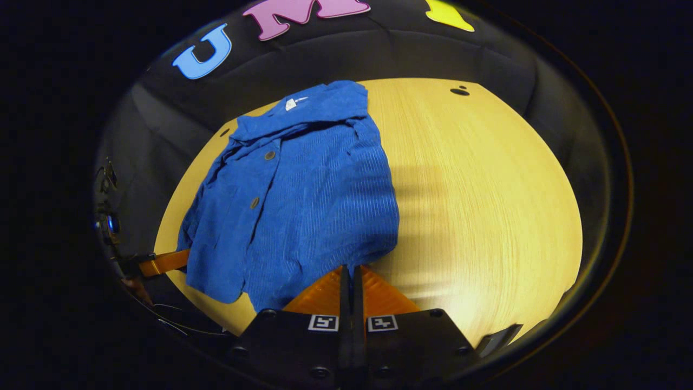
From the camera's viewpoint, the closer of the surface at (273,287) and the surface at (338,101) is the surface at (273,287).
From the camera's viewpoint, the closer of the surface at (337,192) and the surface at (380,266) is the surface at (380,266).
From the camera's viewpoint, the closer of the surface at (425,240) and the surface at (397,171) is the surface at (425,240).
Looking through the camera, the surface at (485,188) is about 0.160 m away.
